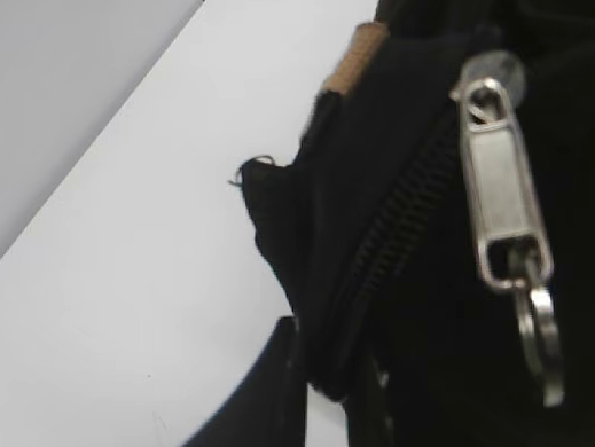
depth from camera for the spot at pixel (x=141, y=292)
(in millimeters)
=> 330 mm or so.
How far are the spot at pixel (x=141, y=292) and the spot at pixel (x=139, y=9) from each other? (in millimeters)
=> Around 287 mm, point to point.
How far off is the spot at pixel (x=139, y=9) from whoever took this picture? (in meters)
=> Close to 0.499 m.
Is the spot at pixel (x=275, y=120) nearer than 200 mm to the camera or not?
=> Nope.
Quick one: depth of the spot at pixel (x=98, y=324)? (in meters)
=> It's 0.329 m away.
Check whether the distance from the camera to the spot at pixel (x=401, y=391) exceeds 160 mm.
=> Nope.
